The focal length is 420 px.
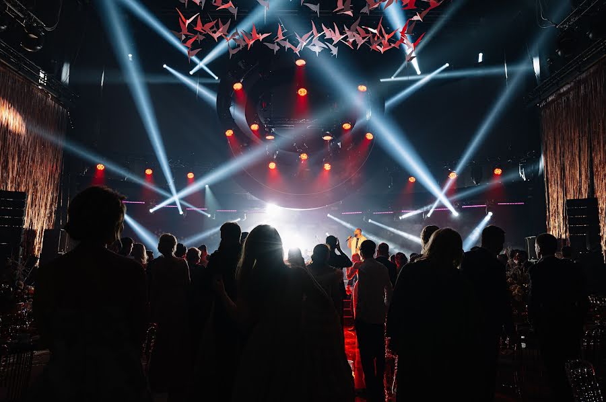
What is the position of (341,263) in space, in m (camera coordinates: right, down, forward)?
(0.43, 0.72, 4.74)

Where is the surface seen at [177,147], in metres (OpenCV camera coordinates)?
(-4.08, -1.74, 13.55)

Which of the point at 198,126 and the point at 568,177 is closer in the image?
the point at 568,177

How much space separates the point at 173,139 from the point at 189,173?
1.62 metres

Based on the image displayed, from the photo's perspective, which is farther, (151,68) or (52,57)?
(151,68)

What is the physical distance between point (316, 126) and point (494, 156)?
503cm

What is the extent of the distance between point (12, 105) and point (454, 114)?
465 inches

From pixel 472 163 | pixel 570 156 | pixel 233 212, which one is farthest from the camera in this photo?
pixel 233 212

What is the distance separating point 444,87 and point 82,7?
1071 cm

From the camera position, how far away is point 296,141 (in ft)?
40.1

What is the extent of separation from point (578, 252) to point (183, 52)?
11839 mm

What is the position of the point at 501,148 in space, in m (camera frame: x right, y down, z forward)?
(5.75, -1.51, 12.04)

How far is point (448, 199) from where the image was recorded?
491 inches

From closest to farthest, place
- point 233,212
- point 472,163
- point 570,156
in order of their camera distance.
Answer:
point 570,156 < point 472,163 < point 233,212

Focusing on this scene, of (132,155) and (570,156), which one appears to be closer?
(570,156)

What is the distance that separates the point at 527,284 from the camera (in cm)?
486

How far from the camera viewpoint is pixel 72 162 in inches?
413

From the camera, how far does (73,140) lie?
419 inches

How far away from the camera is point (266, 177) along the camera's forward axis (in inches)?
497

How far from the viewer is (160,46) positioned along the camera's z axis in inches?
519

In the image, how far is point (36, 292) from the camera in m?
1.59

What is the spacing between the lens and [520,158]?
10930 millimetres

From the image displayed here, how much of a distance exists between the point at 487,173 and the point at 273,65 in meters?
6.71
